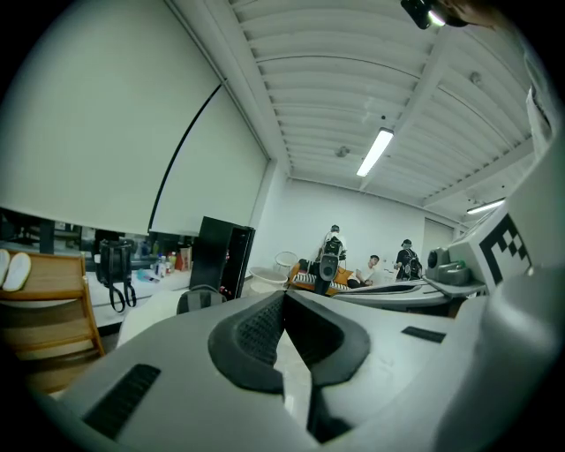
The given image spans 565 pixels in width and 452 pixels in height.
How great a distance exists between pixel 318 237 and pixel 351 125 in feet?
7.961

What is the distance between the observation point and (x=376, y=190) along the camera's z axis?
9.770 ft

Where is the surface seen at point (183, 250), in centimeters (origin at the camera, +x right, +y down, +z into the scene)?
(-105.3, 27.2, 120.5)

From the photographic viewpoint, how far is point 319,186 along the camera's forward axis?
135.50 inches

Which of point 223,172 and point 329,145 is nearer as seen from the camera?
point 223,172

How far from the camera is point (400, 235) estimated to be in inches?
109.98

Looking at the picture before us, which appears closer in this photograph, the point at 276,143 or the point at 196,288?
the point at 196,288

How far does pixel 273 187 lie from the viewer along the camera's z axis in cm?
280.1

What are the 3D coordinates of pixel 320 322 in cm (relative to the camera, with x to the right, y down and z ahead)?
(2.2, 5.7, 6.5)

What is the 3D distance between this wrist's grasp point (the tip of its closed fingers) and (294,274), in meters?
2.718

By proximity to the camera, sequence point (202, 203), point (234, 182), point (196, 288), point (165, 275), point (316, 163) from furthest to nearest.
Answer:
point (316, 163), point (234, 182), point (202, 203), point (165, 275), point (196, 288)

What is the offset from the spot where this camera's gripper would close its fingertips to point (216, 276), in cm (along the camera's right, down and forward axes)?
(-59.0, 40.6, 94.8)

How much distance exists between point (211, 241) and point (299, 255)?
245.1 centimetres

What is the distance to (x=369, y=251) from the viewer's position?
2.909 m

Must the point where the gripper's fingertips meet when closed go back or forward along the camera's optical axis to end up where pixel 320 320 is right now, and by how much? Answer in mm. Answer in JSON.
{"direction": "back", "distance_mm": 44}

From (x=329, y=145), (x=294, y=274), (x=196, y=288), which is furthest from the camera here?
(x=294, y=274)

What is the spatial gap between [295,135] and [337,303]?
2.756 m

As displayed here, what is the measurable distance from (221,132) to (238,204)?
1084 mm

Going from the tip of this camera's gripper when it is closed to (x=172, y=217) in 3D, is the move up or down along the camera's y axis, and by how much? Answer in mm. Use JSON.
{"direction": "up", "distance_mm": 119}

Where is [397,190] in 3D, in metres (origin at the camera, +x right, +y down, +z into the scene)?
(2.955, -0.887, 2.770)

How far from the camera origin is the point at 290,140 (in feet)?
7.907

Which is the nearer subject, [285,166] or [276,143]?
[276,143]

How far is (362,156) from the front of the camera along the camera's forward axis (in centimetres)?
220.3

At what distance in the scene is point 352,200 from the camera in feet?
10.511

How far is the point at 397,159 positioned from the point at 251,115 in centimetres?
261.2

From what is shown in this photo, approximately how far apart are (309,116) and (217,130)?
137.1 centimetres

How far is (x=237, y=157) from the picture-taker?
5.789ft
